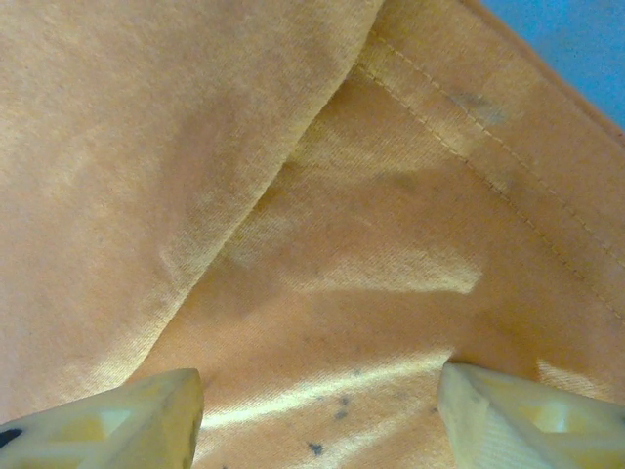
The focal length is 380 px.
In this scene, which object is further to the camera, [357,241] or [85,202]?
[85,202]

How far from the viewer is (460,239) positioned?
84mm

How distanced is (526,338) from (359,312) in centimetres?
3.8

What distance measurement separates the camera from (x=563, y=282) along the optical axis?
79mm

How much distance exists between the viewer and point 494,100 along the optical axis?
7.5 centimetres

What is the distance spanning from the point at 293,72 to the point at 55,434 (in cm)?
8.4

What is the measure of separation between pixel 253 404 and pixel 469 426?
62 mm

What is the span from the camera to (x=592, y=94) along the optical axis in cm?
6.9

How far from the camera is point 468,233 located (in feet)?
0.27

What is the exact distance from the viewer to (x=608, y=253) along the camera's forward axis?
7.5cm

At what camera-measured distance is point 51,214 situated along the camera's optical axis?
0.412ft

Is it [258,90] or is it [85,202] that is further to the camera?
[85,202]

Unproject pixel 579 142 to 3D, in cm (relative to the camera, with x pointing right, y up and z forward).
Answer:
(5.1, 1.8, 7.2)

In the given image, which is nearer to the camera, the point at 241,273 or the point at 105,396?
the point at 105,396

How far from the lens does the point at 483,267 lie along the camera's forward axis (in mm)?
83

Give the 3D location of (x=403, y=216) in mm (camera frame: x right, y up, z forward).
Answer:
(20, 4, 87)

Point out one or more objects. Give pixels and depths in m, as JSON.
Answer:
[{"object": "stitched hem", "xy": [470, 147], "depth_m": 0.079}]
